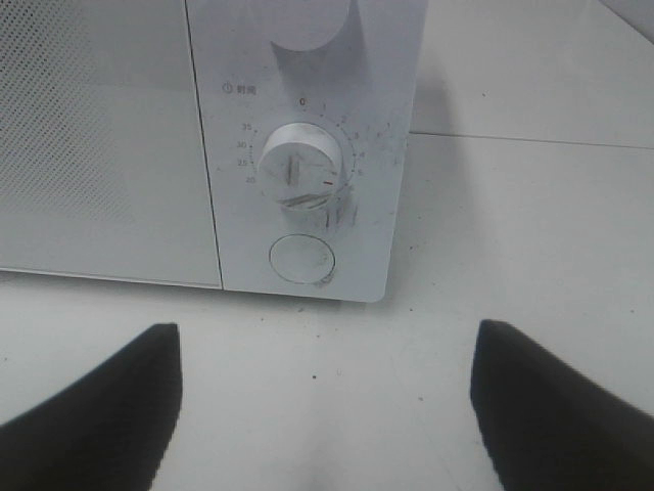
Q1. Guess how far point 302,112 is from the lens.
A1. 223 mm

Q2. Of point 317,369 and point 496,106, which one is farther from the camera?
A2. point 496,106

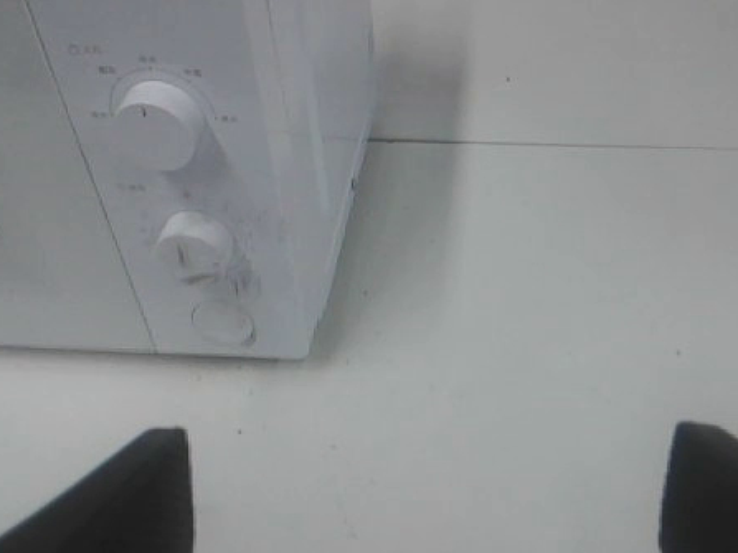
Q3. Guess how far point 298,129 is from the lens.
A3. 433 mm

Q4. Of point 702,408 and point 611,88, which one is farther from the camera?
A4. point 611,88

